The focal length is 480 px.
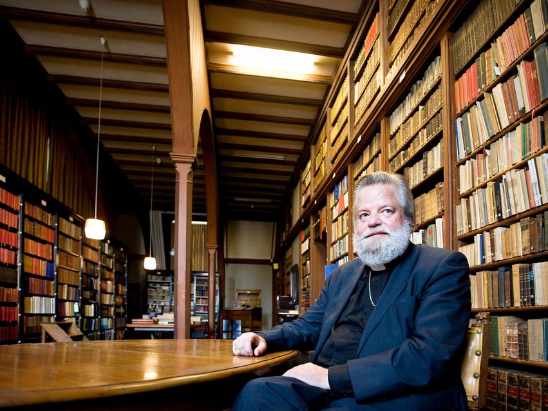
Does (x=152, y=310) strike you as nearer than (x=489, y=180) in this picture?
No

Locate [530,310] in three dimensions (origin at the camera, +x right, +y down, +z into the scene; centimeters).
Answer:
(134, 55, 247)

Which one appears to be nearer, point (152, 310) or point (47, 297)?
point (47, 297)

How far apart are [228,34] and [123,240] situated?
1087 cm

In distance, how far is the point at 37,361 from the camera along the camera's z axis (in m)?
1.39

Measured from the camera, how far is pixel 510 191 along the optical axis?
2.60 meters

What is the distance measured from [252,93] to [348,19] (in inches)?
100.0

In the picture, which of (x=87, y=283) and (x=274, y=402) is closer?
(x=274, y=402)

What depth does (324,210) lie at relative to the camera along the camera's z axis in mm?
8248

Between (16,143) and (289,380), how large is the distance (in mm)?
7360

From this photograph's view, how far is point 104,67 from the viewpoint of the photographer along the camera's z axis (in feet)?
24.6

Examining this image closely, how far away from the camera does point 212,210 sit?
11042mm

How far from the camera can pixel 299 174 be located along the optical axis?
38.4 ft

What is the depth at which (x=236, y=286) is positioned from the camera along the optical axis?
1753cm

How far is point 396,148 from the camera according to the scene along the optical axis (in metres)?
4.60

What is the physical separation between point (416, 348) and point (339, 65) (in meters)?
6.18

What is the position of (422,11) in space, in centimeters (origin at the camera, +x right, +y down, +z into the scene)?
(121, -158, 389)

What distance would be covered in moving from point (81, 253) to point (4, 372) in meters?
9.24

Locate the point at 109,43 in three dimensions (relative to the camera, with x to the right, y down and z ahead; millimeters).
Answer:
(-2287, -2260, 6801)

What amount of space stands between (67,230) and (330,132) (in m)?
5.13

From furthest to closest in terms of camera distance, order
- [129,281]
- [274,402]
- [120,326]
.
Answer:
[129,281], [120,326], [274,402]

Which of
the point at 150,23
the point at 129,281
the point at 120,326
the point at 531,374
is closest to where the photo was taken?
the point at 531,374

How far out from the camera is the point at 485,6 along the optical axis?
2.98 meters
